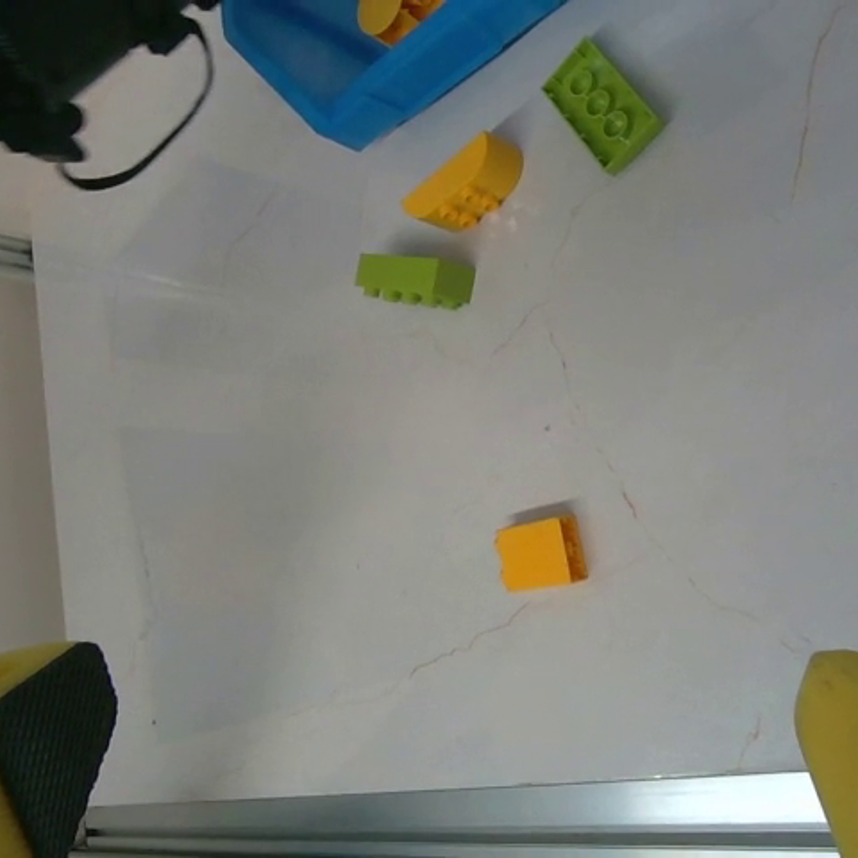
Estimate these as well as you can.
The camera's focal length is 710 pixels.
Which horizontal and vertical shift centers the end effector on the orange lego near (478, 177)? Reply in plain English. Needs 0.6in to the right and 1.0in up to point at the orange lego near (478, 177).
what move, relative to the hand itself, reaches the blue tray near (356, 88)
Reply in plain English. The move is 2.0in to the left, 2.6in up and 14.0in forward.
In the left-right direction, how far is the lime green brick near (597, 102) from the fingers? Reply in plain English. Best guess: 2.8in to the right.
Forward distance along the tool axis, fingertips to the lime green brick near (597, 102)? Reply in plain English. Around 11.8in to go.
